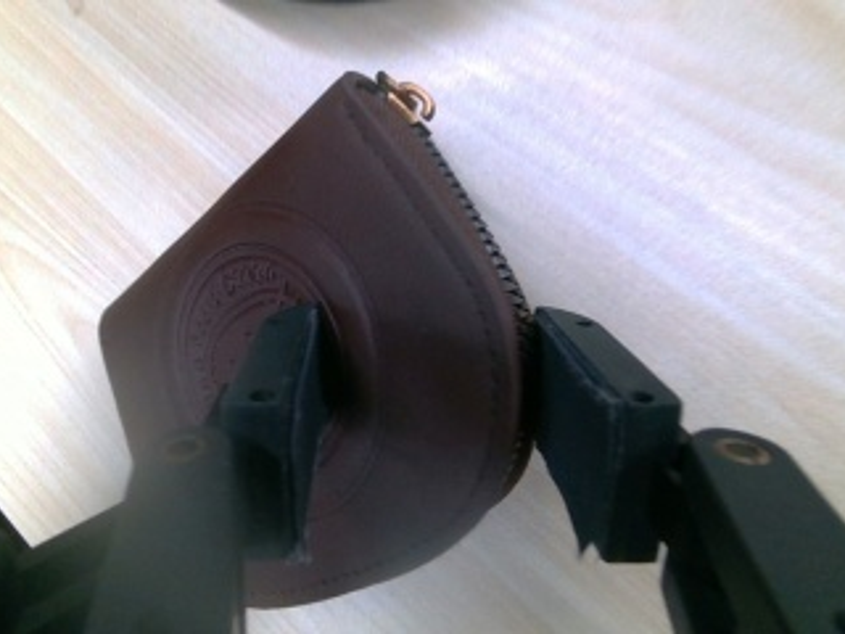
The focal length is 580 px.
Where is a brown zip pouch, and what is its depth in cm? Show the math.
Location: (344, 231)
Edge pixels: (224, 197), (469, 528)
Apparent size = √((469 − 224)² + (528 − 197)²) = 412 px
Physical size ≈ 7.7 cm
Distance = focal length × physical size / apparent size = 580 × 7.7 / 412 = 10.8 cm
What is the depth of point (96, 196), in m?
0.177
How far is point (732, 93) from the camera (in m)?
0.121
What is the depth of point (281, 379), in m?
0.078
